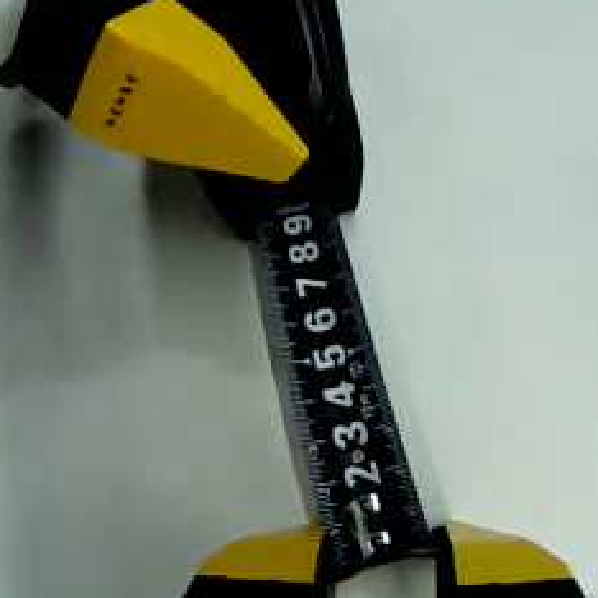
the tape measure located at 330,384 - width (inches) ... 1
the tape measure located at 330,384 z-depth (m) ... 0.13
